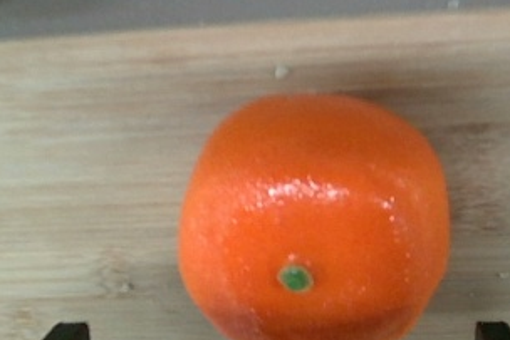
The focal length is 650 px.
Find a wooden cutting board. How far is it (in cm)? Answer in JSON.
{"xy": [76, 133], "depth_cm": 21.4}
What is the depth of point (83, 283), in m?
0.223
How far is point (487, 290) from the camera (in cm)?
21.2
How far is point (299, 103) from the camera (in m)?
0.179
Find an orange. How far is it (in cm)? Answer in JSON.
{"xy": [314, 230], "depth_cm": 15.6}
